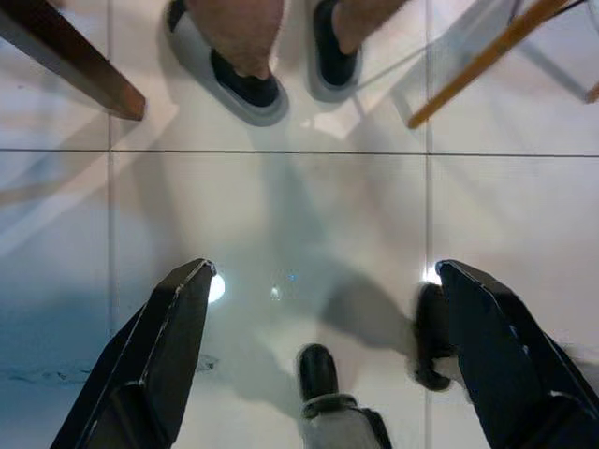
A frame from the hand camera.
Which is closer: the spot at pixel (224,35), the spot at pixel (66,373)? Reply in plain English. The spot at pixel (224,35) is nearer the lens.
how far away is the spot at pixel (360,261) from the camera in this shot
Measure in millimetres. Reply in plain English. The spot at pixel (360,261) sits about 687mm away.
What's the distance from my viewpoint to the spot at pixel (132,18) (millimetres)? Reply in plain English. Approximately 642mm.
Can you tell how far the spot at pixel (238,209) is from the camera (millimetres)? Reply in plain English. 664mm or so.
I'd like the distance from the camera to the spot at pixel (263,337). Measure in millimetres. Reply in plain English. It's about 664mm away.
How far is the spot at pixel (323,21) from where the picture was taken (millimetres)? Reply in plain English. That's 582mm.
